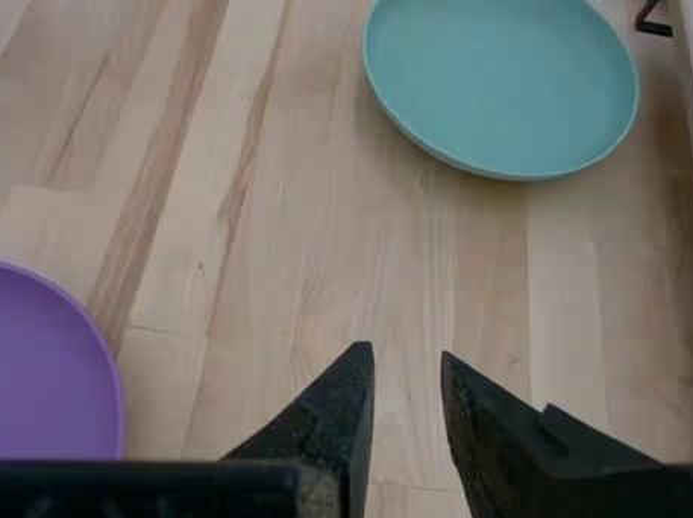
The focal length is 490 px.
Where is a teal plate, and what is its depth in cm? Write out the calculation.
Location: (504, 74)
Edge pixels: (375, 90), (639, 90)
Size in the image = 639 − 375 = 264 px
Actual size ≈ 18.4 cm
Depth = focal length × actual size ÷ size in the image = 490 × 18.4 ÷ 264 = 34.2 cm
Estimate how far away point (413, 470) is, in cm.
26.0
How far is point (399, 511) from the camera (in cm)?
25.2
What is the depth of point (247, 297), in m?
0.287
